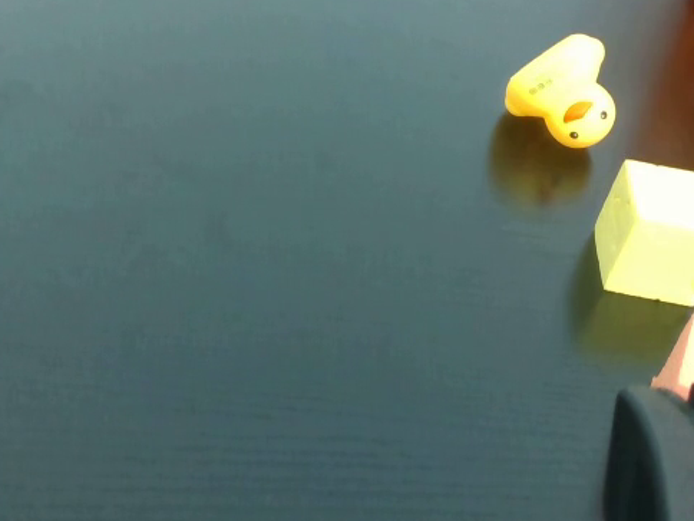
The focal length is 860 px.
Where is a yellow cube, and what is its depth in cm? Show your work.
Pixel: (667, 237)
Endpoints: (654, 299), (678, 169)
Size in pixels = √((678 - 654)² + (299 - 169)²) = 132 px
Real size ≈ 5.1 cm
Distance = focal length × real size / size in pixels = 860 × 5.1 / 132 = 33.2 cm
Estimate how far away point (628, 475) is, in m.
0.103
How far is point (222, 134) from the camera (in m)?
0.373
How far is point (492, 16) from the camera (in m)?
0.501
